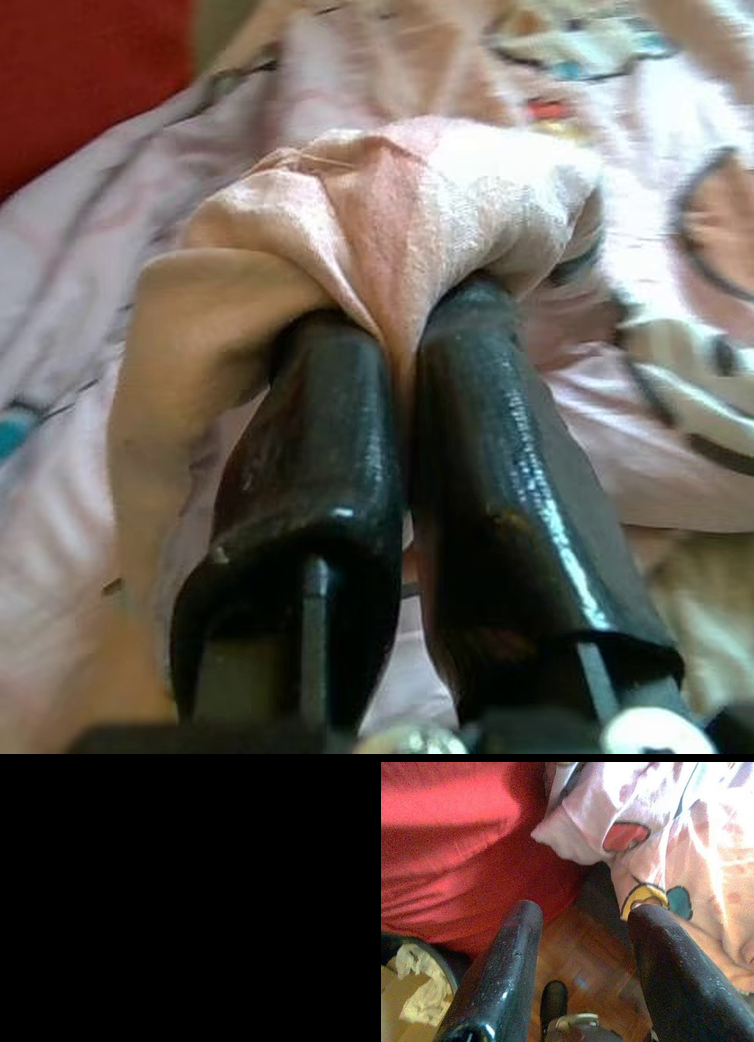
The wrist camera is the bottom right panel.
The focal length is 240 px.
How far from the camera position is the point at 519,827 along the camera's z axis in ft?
0.85

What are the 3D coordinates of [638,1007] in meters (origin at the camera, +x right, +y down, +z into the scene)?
(0.193, 0.289, 0.639)

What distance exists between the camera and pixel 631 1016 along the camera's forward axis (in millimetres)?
632

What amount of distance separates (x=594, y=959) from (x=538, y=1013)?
210 millimetres

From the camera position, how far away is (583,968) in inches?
26.08

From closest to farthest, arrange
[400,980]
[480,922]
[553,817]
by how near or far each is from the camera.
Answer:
[553,817], [480,922], [400,980]

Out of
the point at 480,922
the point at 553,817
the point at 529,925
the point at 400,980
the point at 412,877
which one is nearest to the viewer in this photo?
the point at 529,925

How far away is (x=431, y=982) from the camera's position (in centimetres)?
45.8

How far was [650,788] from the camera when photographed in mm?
241

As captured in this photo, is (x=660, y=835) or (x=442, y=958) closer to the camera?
(x=660, y=835)

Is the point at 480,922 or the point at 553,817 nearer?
the point at 553,817

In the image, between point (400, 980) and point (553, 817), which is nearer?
point (553, 817)

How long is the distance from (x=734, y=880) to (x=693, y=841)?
6.6 cm

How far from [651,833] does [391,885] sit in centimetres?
27.8

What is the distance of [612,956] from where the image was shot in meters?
0.67

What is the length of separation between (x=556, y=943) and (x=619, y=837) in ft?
1.50

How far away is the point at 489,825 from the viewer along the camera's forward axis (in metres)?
0.22

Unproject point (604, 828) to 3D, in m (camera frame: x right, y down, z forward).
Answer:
(0.039, -0.080, 0.253)

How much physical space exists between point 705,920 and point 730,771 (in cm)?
17.9

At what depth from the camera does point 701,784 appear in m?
0.26

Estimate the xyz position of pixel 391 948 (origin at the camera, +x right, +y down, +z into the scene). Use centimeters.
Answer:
(-34.2, 9.1, 45.2)

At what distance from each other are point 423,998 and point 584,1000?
385 millimetres

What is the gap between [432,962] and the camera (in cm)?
44.6
